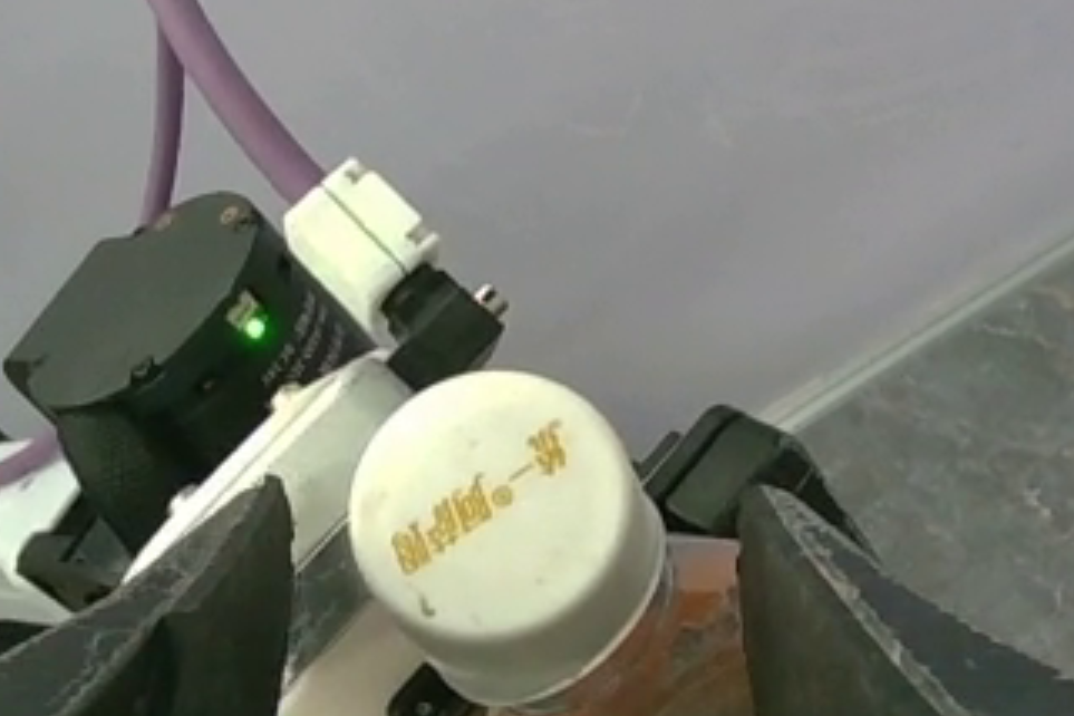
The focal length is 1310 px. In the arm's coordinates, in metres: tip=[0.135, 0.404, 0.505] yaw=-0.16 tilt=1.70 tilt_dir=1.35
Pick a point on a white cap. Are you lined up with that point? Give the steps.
White cap: pixel (506, 530)
Where the gripper would land if it went straight down: (516, 516)
Offset right in the picture ≈ 0.005 m
Offset up in the picture ≈ -0.014 m
Picture right, in the arm's axes = (cos(yaw), sin(yaw)) = (cos(-0.16), sin(-0.16)) = (0.987, -0.159)
Picture up, in the arm's axes = (-sin(yaw), cos(yaw)) = (0.159, 0.987)
Move = offset right × picture right + offset up × picture up = 0.005 × (0.987, -0.159) + (-0.014) × (0.159, 0.987) = (0.003, -0.015) m
Target = tip + move = (0.135, 0.404) + (0.003, -0.015) = (0.138, 0.389) m
Distance to move = √(0.003² + (-0.015)²) = 0.015 m
Lined up (within 0.02 m)? 0.015 < 0.02, so yes
